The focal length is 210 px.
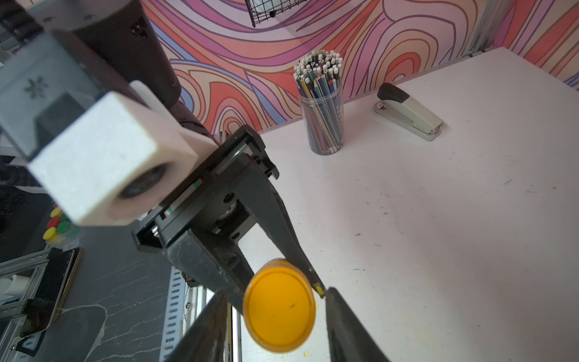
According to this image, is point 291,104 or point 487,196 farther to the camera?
point 291,104

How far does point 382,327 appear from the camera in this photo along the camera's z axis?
307 mm

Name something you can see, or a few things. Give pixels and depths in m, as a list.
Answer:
- stapler (407, 114): 0.455 m

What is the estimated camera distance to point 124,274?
451 millimetres

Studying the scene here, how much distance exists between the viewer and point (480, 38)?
55.2cm

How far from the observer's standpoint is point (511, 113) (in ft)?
1.417

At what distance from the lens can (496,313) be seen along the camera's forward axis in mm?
289

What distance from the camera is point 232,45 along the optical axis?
19.00 inches

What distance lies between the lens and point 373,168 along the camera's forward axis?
0.445m

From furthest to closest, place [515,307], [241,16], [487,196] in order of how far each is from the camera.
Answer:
[241,16]
[487,196]
[515,307]

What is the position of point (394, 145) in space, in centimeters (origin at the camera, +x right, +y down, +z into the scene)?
(22.4, -7.0, 46.1)

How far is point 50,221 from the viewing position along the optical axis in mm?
555

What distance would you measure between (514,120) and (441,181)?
0.611 ft

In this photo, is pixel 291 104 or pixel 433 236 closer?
pixel 433 236

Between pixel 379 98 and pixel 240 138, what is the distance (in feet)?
1.482

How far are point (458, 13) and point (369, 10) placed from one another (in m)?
0.223

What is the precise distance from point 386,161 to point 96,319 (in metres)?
0.684

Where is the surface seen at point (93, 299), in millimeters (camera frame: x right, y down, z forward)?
(-441, 249, 437)
